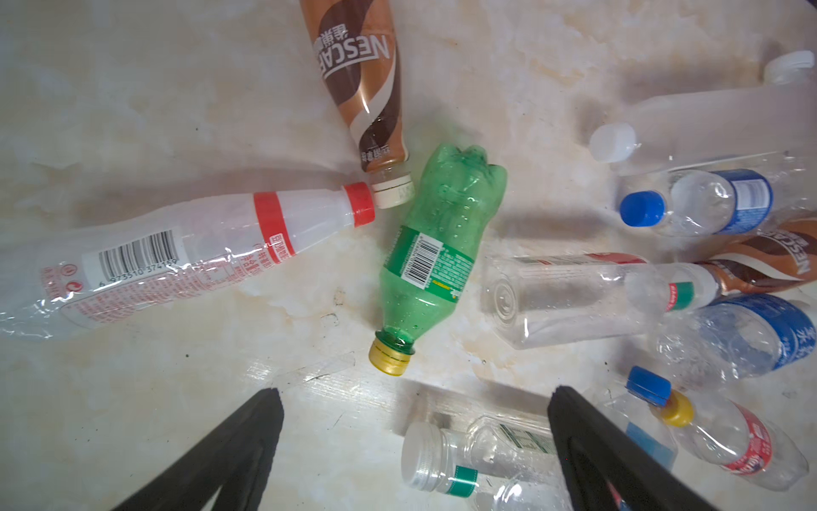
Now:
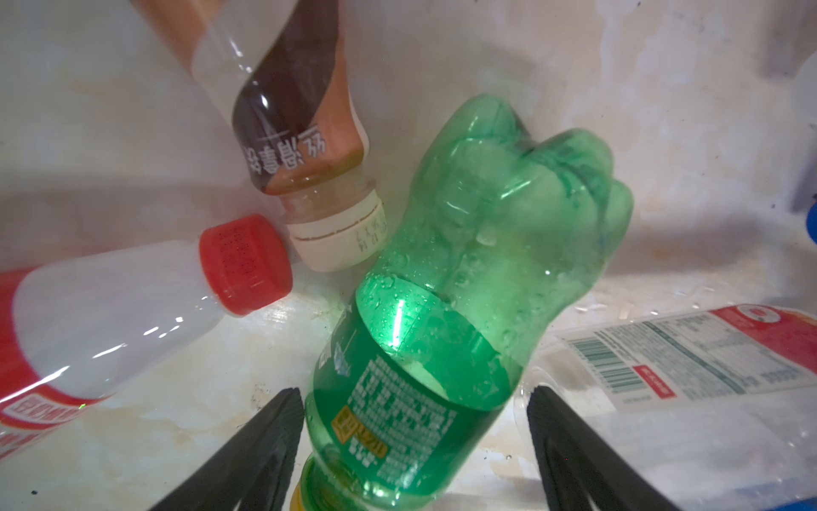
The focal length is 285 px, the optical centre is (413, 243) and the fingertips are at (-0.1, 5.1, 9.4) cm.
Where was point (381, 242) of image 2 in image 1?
[410, 197]
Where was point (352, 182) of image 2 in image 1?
[400, 168]
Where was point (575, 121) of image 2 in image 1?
[502, 158]
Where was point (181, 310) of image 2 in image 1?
[335, 217]
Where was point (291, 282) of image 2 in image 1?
[374, 213]
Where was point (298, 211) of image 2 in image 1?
[378, 178]
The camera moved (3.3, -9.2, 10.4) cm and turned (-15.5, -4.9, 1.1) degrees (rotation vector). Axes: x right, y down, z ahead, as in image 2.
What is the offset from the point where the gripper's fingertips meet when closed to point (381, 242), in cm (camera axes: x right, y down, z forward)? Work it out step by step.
Same point in image 1: (410, 197)
Lens distortion: small
Without the rotation = (410, 197) rotated by (15.5, 4.9, -1.1) degrees = (434, 112)
Shift in y = 112 − 242 = -130 px
Pixels from centre = 112 − 243 = -131 px
Depth = (focal length × move down − pixels from centre × move ahead) ÷ shift = (285 × (-9.2) − (-131) × 10.4) ÷ (-130) = (-2622 − (-1362.4)) ÷ (-130) = -1259.6 ÷ (-130) = 9.7 cm
Right of the camera = (x − centre x) × depth ÷ focal length = (381 − 413) × 9.7 ÷ 285 = -1.1 cm
Down from the camera = (y − centre y) × depth ÷ focal length = (242 − 243) × 9.7 ÷ 285 = 0.0 cm
Offset = (right, down, depth) − fingertips = (-1.1, 0.0, 9.7) − (-0.1, 5.1, 9.4) = (-1.0, -5.1, 0.3) cm
Between the fingers? no
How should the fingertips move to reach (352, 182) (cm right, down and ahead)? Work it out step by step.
Same point in image 1: (400, 168)
Lens distortion: small
Without the rotation = (400, 168) rotated by (15.5, 4.9, -1.1) degrees = (422, 77)
Shift in y = 77 − 182 = -105 px
Pixels from centre = 77 − 243 = -166 px
Depth = (focal length × move down − pixels from centre × move ahead) ÷ shift = (285 × (-9.2) − (-166) × 10.4) ÷ (-105) = (-2622 − (-1726.4)) ÷ (-105) = -895.6 ÷ (-105) = 8.5 cm
Right of the camera = (x − centre x) × depth ÷ focal length = (352 − 413) × 8.5 ÷ 285 = -1.8 cm
Down from the camera = (y − centre y) × depth ÷ focal length = (182 − 243) × 8.5 ÷ 285 = -1.8 cm
Offset = (right, down, depth) − fingertips = (-1.8, -1.8, 8.5) − (-0.1, 5.1, 9.4) = (-1.7, -6.9, -0.9) cm
Between the fingers? no
